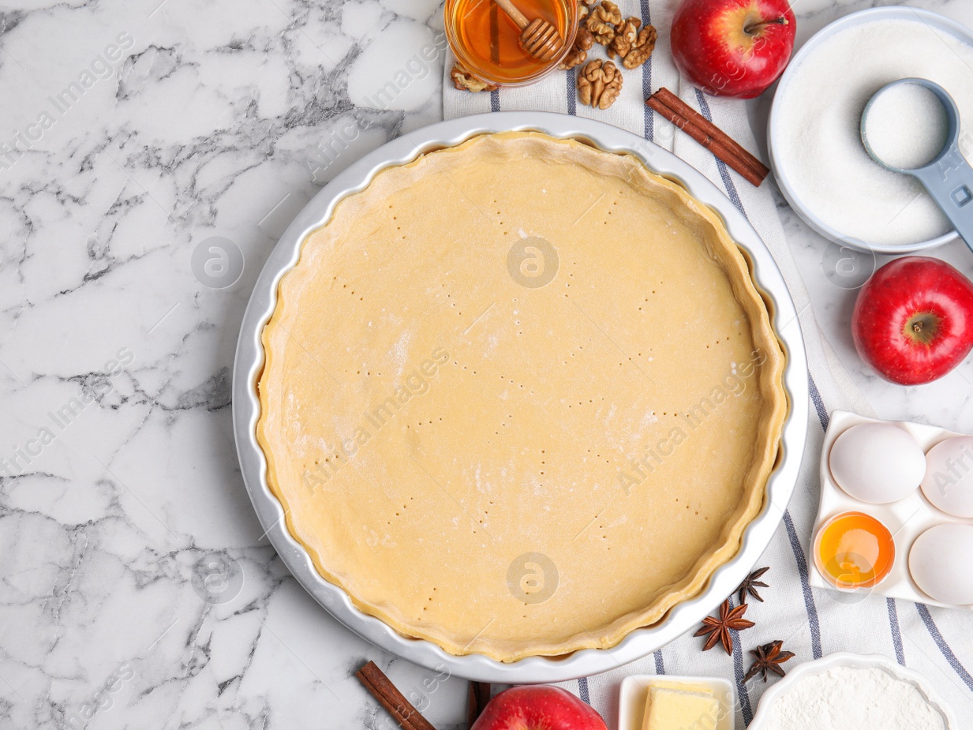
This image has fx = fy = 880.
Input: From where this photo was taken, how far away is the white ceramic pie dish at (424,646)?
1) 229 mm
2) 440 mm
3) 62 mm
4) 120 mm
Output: 2
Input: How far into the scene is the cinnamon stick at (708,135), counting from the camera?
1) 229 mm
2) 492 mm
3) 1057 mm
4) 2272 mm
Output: 2
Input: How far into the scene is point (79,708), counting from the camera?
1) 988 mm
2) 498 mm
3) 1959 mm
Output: 2
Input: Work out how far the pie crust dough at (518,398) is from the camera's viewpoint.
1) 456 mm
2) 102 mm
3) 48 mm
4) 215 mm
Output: 1
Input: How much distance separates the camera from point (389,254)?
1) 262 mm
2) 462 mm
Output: 2
